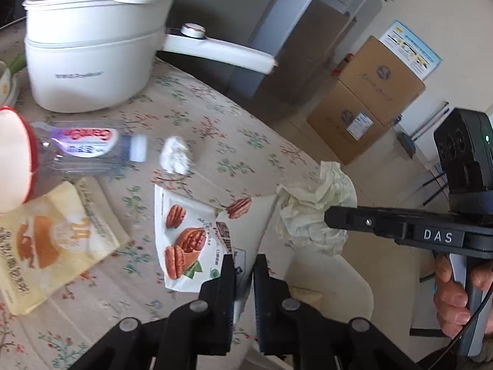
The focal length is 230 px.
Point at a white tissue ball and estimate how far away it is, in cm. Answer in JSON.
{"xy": [176, 155], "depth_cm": 24.5}
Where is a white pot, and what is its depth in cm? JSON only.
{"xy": [95, 57], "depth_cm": 18.0}
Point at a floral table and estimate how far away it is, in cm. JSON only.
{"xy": [239, 138], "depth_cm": 34.9}
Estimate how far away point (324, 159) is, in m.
1.014
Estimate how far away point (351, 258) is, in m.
0.776
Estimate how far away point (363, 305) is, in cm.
37.1
